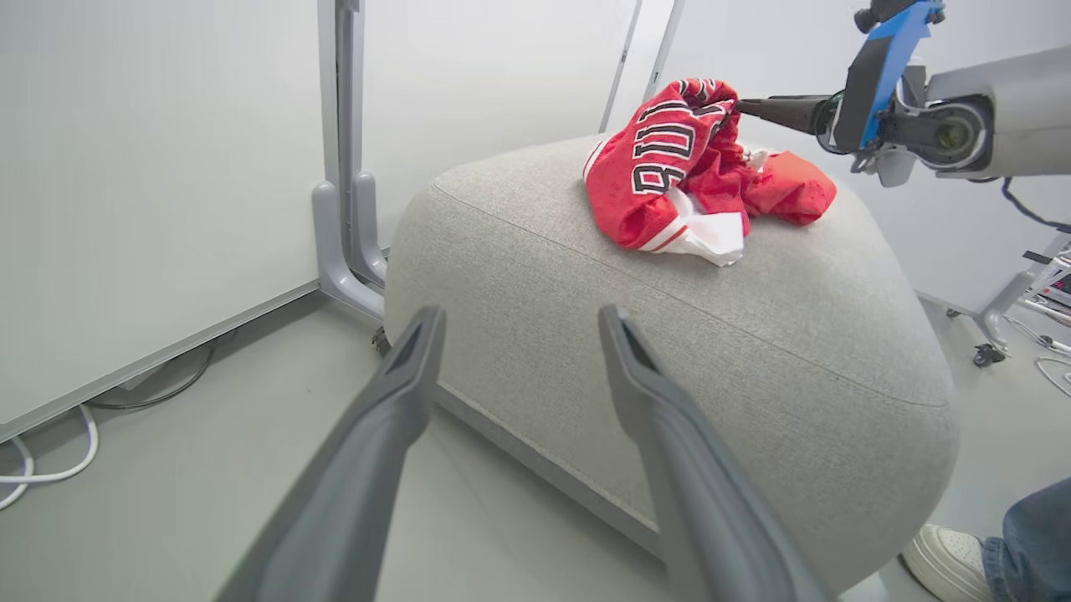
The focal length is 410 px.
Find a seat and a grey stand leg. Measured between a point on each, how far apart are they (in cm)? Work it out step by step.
Seat: pixel (795, 318), depth ≈ 30.9 cm
Grey stand leg: pixel (327, 232), depth ≈ 64.2 cm
Gap across the image ≈ 53.4 cm
Depth gap = 64.2 - 30.9 = 33.3 cm
Total distance = √(gap across the image² + depth gap²) = √(53.4² + 33.3²) = 62.9 cm
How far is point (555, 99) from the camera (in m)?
1.105
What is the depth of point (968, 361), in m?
1.092
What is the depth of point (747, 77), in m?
1.154
